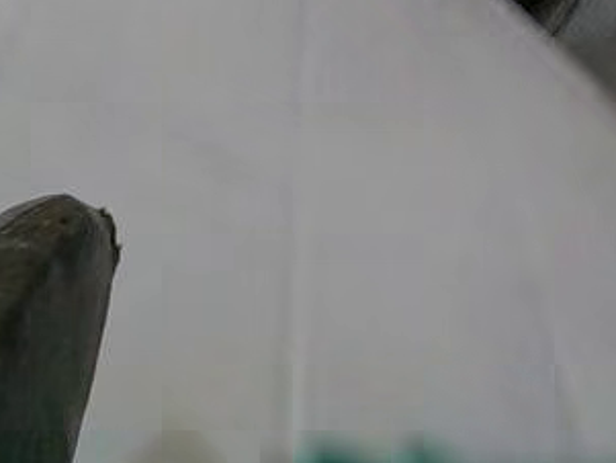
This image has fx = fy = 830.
Operator: Depth estimate for the surface at (74, 85), please.
[A] 41 cm
[B] 24 cm
Robot: B
Operator: Is the surface at (236, 367) less than 10 cm away from where the picture was taken?
[A] Yes
[B] No
Robot: B
Operator: depth from camera for the surface at (11, 87)
[A] 34 cm
[B] 22 cm
Robot: B
Operator: Say which is nearer to the lens: the surface at (164, 52) or the surface at (588, 191).
[A] the surface at (164, 52)
[B] the surface at (588, 191)
Robot: A
Operator: What's the as-the-crow-flies distance from the surface at (74, 85) to the surface at (588, 191)?
[A] 27 cm
[B] 8 cm
[C] 15 cm
[D] 4 cm
Robot: A
Operator: distance from the surface at (179, 89) to the surface at (164, 52)? Round it.
Robot: 2 cm
Operator: dist the surface at (195, 87) to the surface at (11, 87)?
[A] 7 cm
[B] 4 cm
Robot: A
Operator: So how far away from us is the surface at (195, 87) in this picture?
[A] 13 cm
[B] 27 cm
Robot: B
